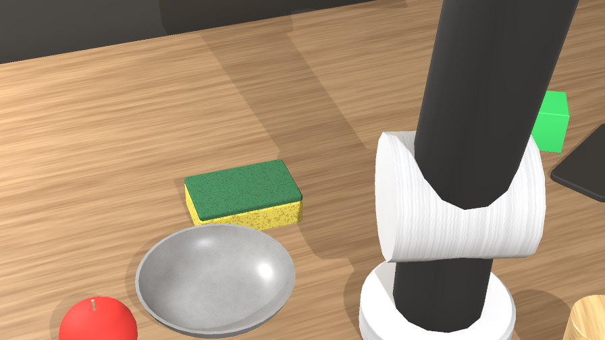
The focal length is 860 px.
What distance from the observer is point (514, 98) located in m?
0.537

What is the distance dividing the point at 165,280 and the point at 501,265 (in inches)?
12.59

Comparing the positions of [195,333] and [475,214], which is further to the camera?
[195,333]

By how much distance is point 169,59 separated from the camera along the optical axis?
114.3 centimetres

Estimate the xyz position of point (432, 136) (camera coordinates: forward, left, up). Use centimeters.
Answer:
(59.1, -8.9, 2.3)

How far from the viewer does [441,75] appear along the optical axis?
55.2 cm

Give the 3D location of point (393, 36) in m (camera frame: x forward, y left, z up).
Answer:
(1.205, -0.128, 0.186)

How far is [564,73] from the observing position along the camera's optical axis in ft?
3.712

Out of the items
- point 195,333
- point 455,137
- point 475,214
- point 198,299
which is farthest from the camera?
point 198,299

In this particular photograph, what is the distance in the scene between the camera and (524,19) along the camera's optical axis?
0.486 meters

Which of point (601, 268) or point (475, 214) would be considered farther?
point (601, 268)

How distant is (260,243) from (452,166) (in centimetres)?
27.0

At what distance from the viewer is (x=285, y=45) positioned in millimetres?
1178

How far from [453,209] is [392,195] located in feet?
0.149

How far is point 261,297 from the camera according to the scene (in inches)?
30.79

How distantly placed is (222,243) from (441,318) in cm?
22.9

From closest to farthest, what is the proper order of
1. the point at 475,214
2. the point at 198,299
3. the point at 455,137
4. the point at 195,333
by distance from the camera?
the point at 455,137, the point at 475,214, the point at 195,333, the point at 198,299

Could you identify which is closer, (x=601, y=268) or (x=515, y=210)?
(x=515, y=210)

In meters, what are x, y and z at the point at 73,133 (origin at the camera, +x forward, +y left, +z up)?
(0.998, 0.266, 0.043)

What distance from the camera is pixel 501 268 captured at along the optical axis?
82.7 centimetres

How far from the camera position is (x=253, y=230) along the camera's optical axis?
0.815 meters

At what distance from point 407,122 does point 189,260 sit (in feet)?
1.144

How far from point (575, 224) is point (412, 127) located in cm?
23.1
